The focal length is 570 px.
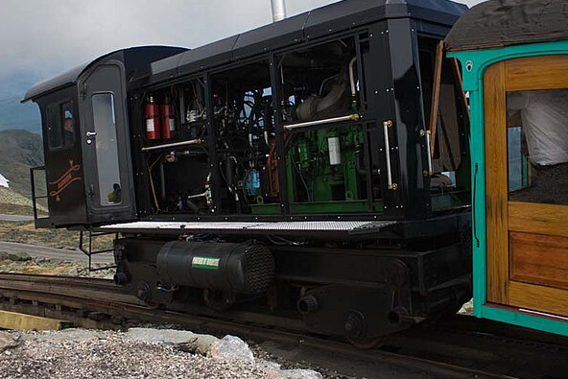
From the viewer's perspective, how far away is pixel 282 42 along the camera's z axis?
6282 mm

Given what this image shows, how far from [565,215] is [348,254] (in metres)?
2.21

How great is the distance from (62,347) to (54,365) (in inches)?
21.9

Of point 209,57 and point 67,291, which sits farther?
point 67,291

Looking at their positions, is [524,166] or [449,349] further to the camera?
[449,349]

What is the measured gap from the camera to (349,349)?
5.93 m

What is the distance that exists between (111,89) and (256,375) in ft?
17.7

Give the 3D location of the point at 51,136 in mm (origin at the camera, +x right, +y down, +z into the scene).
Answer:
(-3675, -835, 9041)

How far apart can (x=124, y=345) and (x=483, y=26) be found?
429cm

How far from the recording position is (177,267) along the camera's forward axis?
23.0 feet

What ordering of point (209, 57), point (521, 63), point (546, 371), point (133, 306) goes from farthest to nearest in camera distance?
1. point (133, 306)
2. point (209, 57)
3. point (546, 371)
4. point (521, 63)

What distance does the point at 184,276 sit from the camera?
6.95m

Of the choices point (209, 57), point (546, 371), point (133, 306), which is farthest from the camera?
point (133, 306)

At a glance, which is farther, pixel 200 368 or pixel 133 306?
pixel 133 306

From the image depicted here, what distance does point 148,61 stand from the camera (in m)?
8.81

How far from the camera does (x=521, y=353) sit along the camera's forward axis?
5.34 metres

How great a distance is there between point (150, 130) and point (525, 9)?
18.8 ft

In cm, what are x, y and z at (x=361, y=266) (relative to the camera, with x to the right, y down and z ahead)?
(76, 75, 568)

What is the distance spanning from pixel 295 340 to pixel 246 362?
1.45 metres

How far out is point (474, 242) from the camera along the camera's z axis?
464cm

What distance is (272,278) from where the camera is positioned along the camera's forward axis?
21.2ft

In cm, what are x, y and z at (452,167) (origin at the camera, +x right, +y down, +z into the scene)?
(183, -24, 624)

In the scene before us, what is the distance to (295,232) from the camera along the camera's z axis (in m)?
5.77
